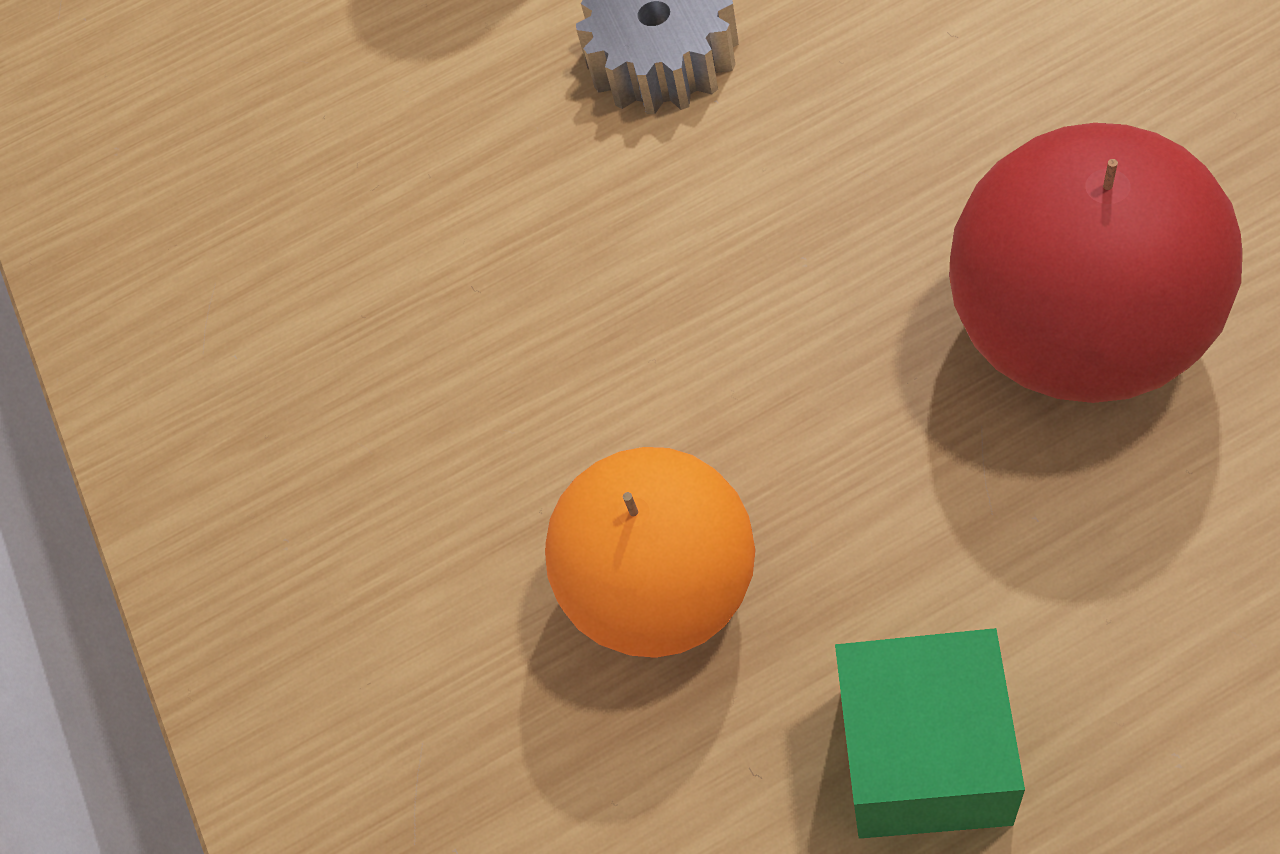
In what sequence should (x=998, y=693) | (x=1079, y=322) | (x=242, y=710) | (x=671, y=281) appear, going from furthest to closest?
(x=671, y=281) > (x=242, y=710) > (x=1079, y=322) > (x=998, y=693)

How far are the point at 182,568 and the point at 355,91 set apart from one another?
0.653 feet

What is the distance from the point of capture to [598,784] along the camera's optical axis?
402mm

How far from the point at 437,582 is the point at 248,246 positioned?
0.522 feet

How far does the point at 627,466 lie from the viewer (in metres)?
0.39

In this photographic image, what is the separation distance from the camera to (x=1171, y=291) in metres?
0.37

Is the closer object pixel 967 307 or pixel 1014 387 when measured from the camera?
pixel 967 307

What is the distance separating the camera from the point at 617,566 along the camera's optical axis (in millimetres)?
375

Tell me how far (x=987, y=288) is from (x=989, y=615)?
0.09 m

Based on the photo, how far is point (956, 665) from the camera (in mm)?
359

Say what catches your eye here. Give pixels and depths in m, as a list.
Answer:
- gear (657, 48): 0.499 m

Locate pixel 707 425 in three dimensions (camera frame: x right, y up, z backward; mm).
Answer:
(22, 0, -450)

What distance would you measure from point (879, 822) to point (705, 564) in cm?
8.1

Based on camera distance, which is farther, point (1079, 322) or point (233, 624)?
point (233, 624)

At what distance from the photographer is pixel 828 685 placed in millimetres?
404

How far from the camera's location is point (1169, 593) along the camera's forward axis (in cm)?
40.0

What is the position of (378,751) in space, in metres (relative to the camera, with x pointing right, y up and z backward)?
(-0.078, -0.096, -0.417)

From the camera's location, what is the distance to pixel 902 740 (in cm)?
35.2
